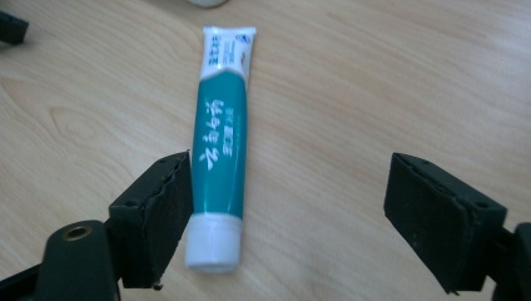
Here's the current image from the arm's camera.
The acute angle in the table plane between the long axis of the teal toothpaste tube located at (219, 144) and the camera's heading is 6 degrees.
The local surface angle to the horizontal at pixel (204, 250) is 3 degrees.
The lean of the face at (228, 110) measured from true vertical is 85 degrees.
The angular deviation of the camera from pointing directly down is 30 degrees.
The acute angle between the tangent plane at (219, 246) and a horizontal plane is 22 degrees.
